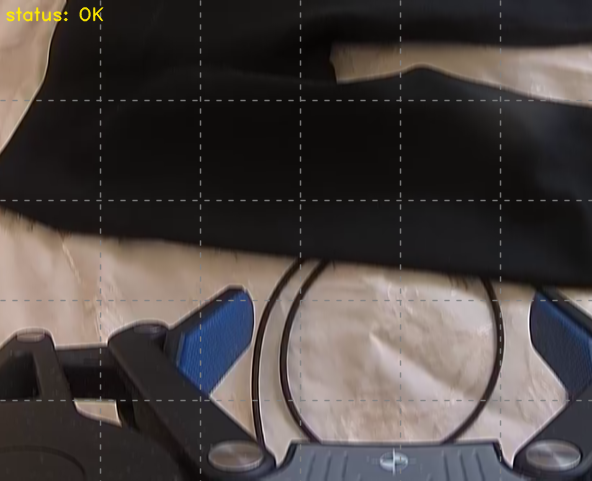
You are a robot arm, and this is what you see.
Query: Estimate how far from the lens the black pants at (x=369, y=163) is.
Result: ~275 mm
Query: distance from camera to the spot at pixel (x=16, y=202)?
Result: ~327 mm
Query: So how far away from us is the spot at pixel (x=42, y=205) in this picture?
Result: ~323 mm
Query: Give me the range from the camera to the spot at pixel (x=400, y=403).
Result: ~235 mm
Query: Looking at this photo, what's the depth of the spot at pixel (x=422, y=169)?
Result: ~268 mm
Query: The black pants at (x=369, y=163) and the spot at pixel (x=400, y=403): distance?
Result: ~125 mm
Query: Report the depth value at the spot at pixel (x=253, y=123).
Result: ~296 mm
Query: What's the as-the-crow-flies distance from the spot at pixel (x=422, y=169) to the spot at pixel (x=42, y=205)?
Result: ~244 mm
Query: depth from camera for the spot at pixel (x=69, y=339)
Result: ~290 mm
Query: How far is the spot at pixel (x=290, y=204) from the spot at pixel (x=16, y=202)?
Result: ~198 mm
